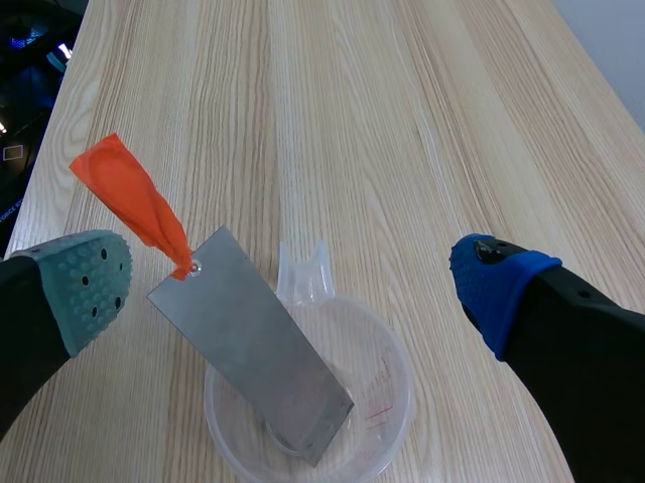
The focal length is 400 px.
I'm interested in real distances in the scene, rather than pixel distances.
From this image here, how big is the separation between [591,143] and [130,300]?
0.46 meters

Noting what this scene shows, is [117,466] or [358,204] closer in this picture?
[117,466]

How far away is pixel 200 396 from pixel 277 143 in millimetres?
225

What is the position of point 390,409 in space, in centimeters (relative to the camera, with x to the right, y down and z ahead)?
(2.9, 7.9, 18.3)

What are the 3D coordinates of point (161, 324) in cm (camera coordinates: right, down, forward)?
(-11.6, 5.9, 27.2)

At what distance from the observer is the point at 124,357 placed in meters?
0.26

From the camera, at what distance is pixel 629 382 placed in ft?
0.20

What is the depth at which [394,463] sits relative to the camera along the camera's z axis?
241 millimetres

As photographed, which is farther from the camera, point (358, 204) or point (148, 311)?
point (358, 204)

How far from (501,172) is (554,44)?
249 mm

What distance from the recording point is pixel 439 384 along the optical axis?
0.27m

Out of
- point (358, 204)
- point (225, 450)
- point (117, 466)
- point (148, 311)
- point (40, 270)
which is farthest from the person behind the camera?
point (358, 204)

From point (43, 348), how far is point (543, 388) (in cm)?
10.9

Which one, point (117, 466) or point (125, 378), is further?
point (125, 378)

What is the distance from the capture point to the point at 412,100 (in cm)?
41.3

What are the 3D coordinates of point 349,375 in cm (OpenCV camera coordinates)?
(1.4, 9.2, 26.5)

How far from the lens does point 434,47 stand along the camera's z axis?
1.521 feet

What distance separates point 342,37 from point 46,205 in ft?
1.15

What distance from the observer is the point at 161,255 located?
0.30m

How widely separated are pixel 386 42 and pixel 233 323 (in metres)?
0.41

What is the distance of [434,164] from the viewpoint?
14.58 inches

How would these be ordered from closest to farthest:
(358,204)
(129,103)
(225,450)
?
(225,450) → (358,204) → (129,103)

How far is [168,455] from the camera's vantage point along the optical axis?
0.23 meters
